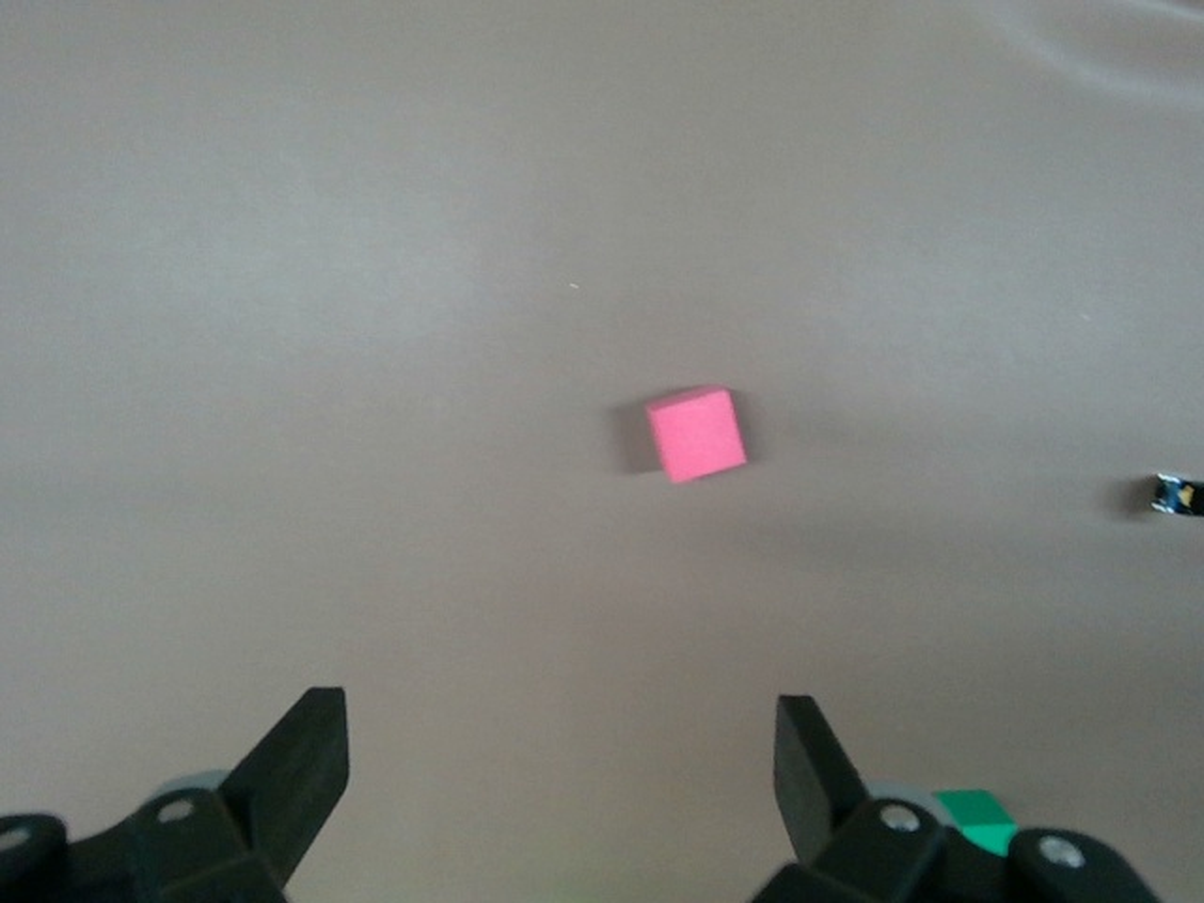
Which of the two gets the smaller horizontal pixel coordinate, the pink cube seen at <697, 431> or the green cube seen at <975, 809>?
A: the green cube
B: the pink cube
B: the pink cube
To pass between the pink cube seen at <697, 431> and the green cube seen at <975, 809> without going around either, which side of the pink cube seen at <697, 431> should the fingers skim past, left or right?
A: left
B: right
B: right
